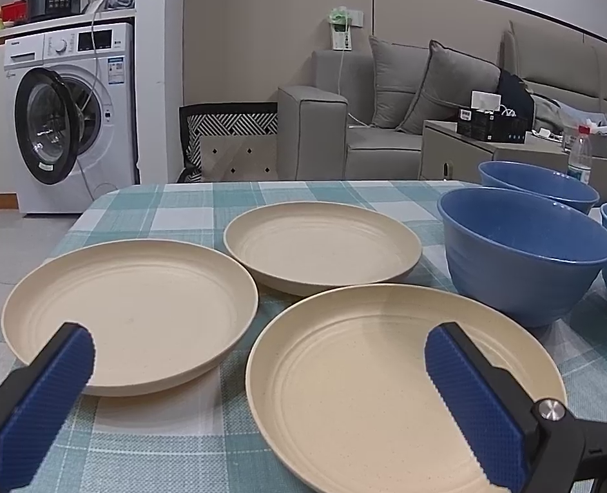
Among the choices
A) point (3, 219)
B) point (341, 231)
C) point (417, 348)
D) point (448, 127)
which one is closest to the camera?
point (417, 348)

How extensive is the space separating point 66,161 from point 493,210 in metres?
1.423

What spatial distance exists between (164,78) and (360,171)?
34.56 inches

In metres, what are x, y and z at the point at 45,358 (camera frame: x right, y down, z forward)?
(-0.062, 0.029, 0.079)

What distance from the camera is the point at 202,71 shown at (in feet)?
6.291

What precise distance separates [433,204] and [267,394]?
1.489ft

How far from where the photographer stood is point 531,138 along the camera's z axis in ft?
3.618

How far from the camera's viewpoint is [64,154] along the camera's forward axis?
125.2cm

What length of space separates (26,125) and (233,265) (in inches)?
61.42

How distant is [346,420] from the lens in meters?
0.212

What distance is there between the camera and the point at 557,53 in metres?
2.005

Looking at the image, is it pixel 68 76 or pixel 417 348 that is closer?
pixel 417 348

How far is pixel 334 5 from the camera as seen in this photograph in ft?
6.080

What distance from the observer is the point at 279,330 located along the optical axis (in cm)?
25.7

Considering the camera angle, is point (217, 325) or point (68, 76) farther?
point (68, 76)

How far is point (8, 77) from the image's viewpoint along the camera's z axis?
1.226 metres

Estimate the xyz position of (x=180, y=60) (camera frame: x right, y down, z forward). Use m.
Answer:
(-0.620, -0.952, 1.802)

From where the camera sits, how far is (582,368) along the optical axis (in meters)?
0.248

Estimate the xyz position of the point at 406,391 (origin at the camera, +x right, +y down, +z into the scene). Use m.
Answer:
(0.067, 0.093, 0.235)

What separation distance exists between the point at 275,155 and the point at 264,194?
64.44 inches

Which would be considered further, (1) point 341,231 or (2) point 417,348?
(1) point 341,231

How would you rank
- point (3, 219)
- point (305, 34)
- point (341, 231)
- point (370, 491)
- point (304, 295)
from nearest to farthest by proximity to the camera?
point (370, 491)
point (304, 295)
point (341, 231)
point (3, 219)
point (305, 34)

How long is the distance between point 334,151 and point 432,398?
127.4cm
